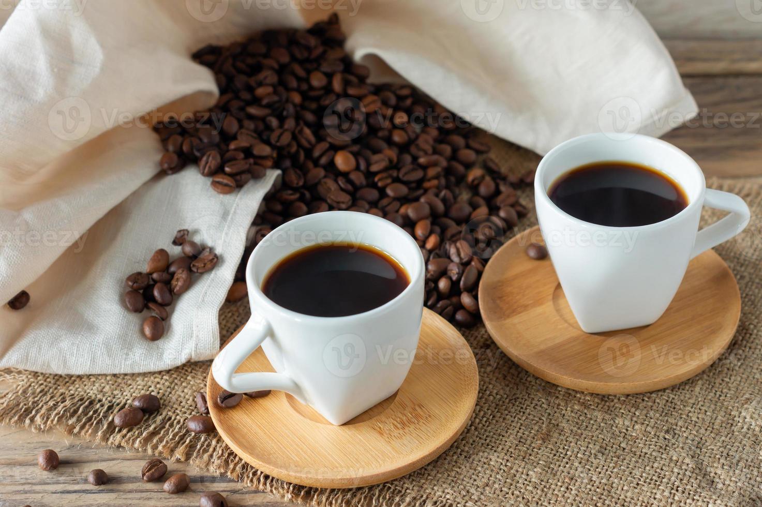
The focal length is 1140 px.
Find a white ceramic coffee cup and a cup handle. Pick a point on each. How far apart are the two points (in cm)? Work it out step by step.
White ceramic coffee cup: pixel (329, 342), depth ~ 42.3 cm
Cup handle: pixel (241, 355), depth ~ 42.9 cm
Gap across the image ~ 3.4 cm
Depth gap = 42.9 - 42.3 = 0.6 cm
Total distance = sqrt(gap across the image**2 + depth gap**2) = sqrt(3.4**2 + 0.6**2) = 3.5 cm
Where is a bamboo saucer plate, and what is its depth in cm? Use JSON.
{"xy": [369, 432], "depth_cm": 45.6}
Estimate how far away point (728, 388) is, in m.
0.49
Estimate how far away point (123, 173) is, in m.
0.57
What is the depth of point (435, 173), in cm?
59.4
